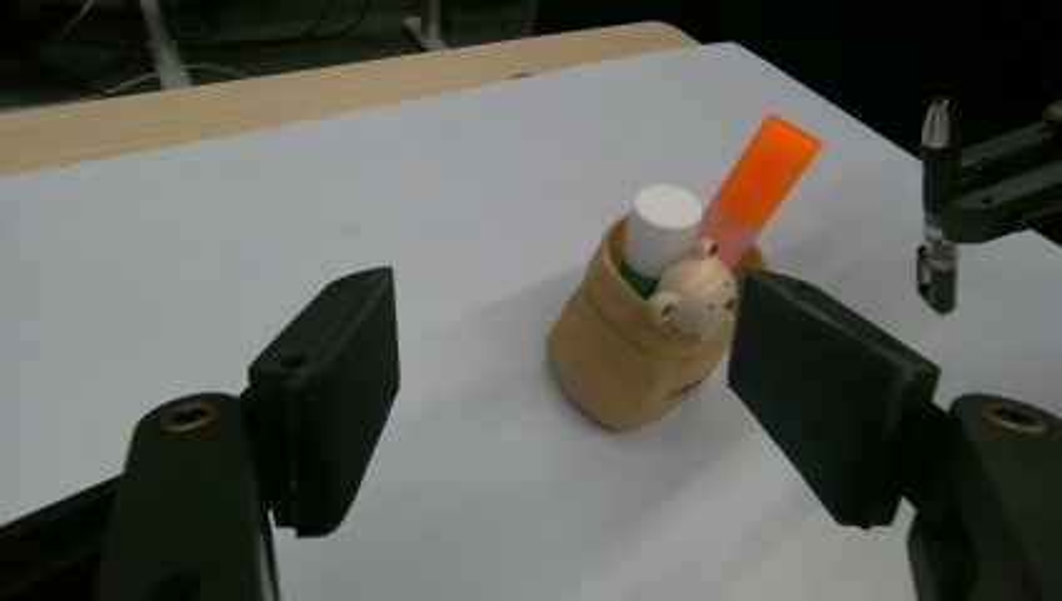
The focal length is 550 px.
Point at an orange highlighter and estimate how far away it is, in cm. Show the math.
Position in the image: (755, 186)
Edge pixels: (728, 172), (776, 203)
Size in the image = sqrt((776 - 728)^2 + (203 - 172)^2) = 57 px
True size ≈ 2.3 cm
Depth = focal length * true size / size in the image = 550 * 2.3 / 57 = 22.2 cm
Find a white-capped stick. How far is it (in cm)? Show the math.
Position in the image: (659, 229)
Edge pixels: (632, 286), (680, 189)
Size in the image = sqrt((680 - 632)^2 + (286 - 189)^2) = 108 px
True size ≈ 4.1 cm
Depth = focal length * true size / size in the image = 550 * 4.1 / 108 = 20.9 cm
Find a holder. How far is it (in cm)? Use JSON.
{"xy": [614, 364], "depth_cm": 22.8}
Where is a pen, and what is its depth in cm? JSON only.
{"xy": [938, 209], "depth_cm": 20.8}
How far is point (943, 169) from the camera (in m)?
0.201
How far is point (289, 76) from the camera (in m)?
0.431
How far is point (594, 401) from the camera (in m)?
0.243
